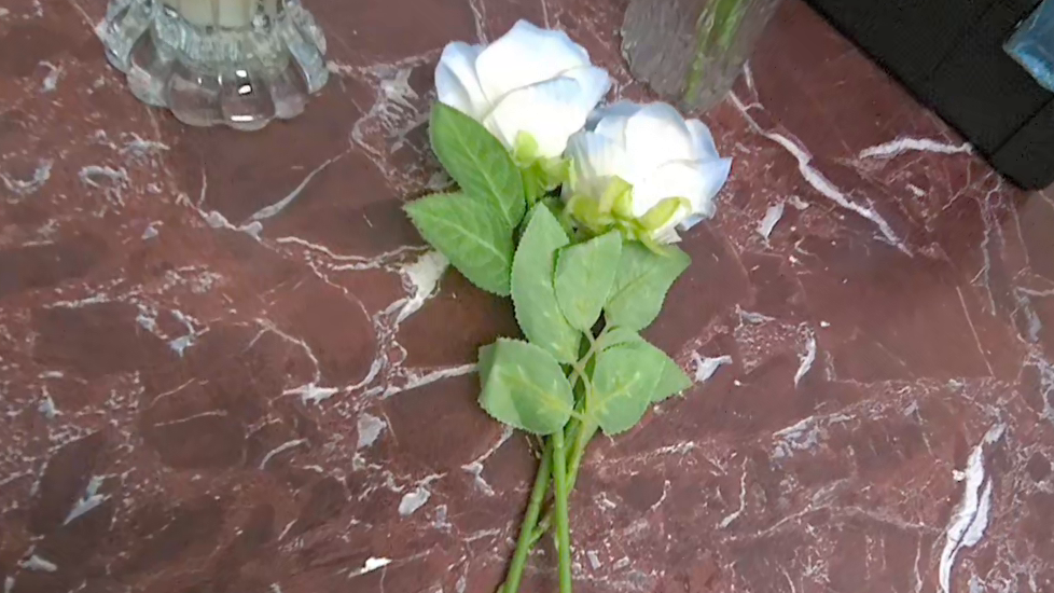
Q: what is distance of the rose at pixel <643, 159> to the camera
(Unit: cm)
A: 32.7 centimeters
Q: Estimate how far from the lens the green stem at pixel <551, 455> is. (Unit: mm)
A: 295 millimeters
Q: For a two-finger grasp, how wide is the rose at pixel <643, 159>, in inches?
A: 2.9 inches
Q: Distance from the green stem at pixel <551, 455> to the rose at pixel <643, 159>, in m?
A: 0.132 meters
